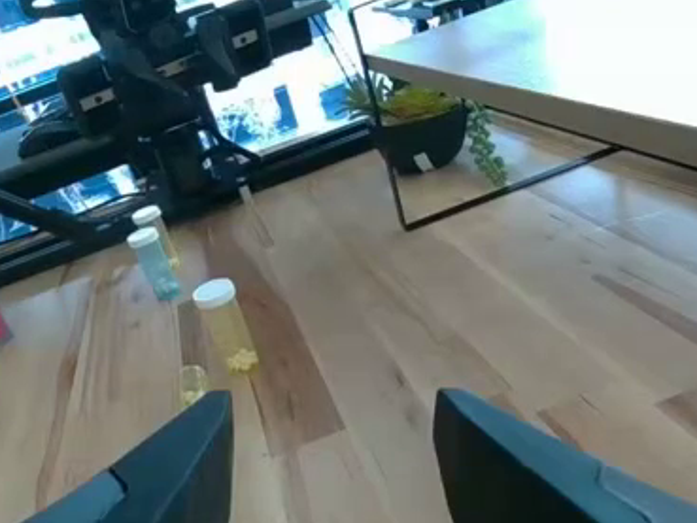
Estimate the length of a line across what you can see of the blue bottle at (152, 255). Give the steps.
Real size ~ 6.5 cm
Opposite edges: (139, 231), (174, 296)
Size in the image = sqrt((174 - 139)**2 + (296 - 231)**2) = 74 px
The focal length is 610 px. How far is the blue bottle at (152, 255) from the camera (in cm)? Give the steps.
Depth = focal length * real size / size in the image = 610 * 6.5 / 74 = 53.6 cm
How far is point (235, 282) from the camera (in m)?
0.538
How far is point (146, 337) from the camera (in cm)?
49.8
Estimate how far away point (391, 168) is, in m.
0.614
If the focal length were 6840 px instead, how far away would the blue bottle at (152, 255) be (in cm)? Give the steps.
Depth = focal length * real size / size in the image = 6840 * 6.5 / 74 = 600.8 cm
